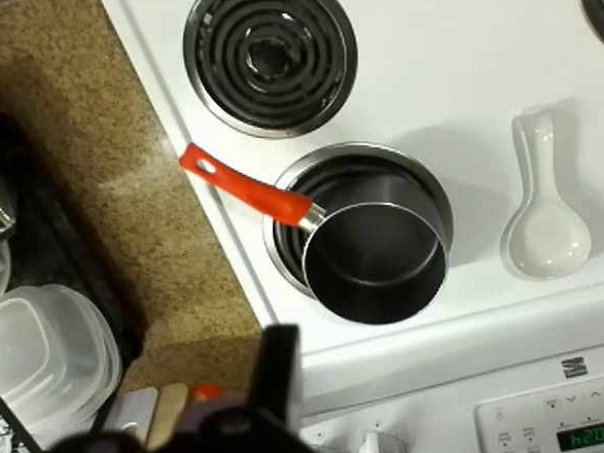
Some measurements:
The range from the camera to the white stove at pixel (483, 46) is 79.9 cm.
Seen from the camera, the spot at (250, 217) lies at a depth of 92.2 cm.
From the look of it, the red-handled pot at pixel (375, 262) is 90.9 cm from the camera.
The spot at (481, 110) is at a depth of 83.2 cm.
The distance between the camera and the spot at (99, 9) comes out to 84.8 cm.
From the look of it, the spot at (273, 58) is 82.8 cm from the camera.
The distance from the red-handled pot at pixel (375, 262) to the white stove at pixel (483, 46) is 27.7 cm.
